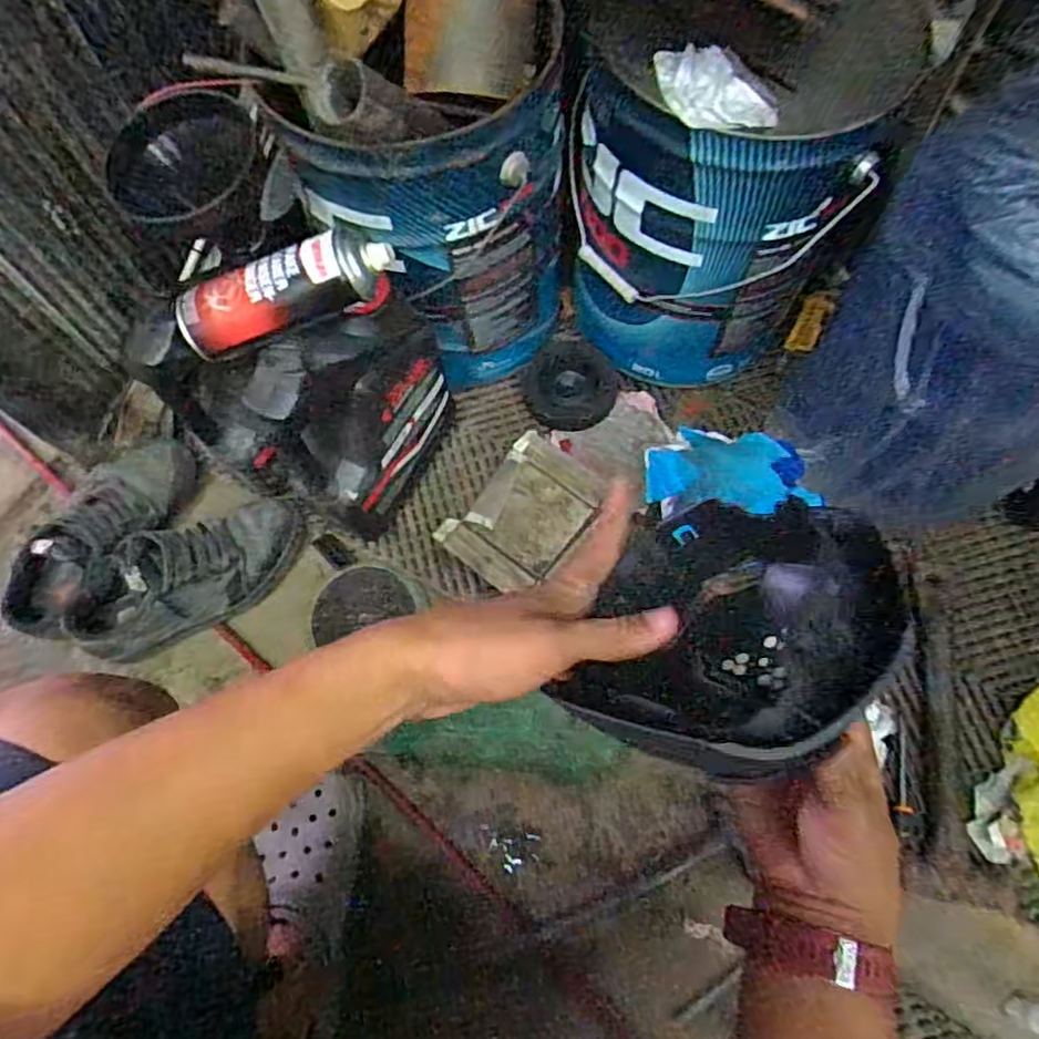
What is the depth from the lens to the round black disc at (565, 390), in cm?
90.4
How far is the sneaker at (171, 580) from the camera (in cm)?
81.2
